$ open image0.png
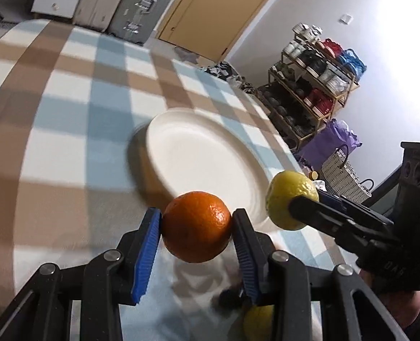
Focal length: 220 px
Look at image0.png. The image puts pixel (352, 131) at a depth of 1.388 m.
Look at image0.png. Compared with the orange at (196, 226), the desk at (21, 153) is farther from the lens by 0.042 m.
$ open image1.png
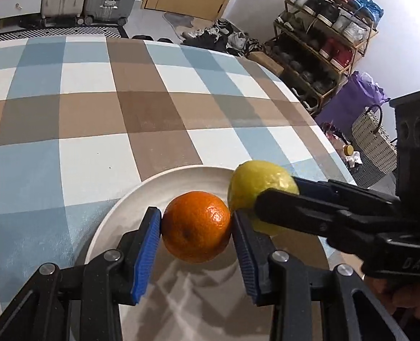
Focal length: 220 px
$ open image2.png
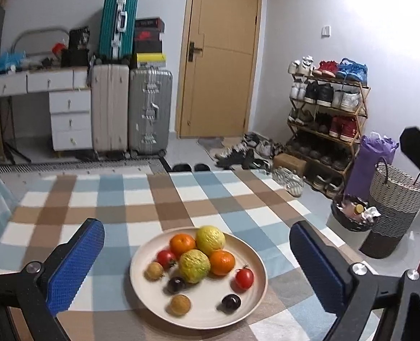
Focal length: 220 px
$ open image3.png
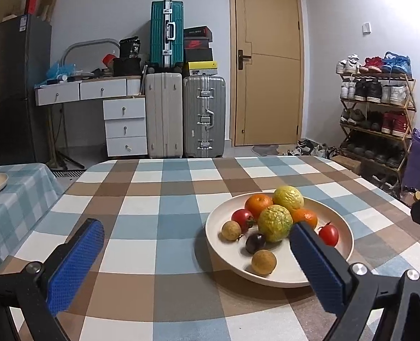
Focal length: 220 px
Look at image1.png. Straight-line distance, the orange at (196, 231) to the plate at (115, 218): 0.054 m.
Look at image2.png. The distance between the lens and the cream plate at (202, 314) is 0.255 m.
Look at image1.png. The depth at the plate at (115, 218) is 0.128 m.
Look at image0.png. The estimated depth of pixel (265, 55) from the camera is 2.164 m.
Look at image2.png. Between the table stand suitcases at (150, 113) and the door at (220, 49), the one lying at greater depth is the door.
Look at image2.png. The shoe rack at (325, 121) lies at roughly 1.585 m from the camera.
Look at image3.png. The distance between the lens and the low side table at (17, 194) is 0.518 m.
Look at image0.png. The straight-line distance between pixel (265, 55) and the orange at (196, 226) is 2.501 m.
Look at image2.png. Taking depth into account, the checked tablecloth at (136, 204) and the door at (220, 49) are 2.270 m apart.
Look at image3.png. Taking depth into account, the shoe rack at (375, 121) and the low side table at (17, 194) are 2.127 m apart.
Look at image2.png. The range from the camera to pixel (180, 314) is 0.247 m.
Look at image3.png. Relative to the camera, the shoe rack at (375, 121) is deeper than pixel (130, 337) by 1.196 m.
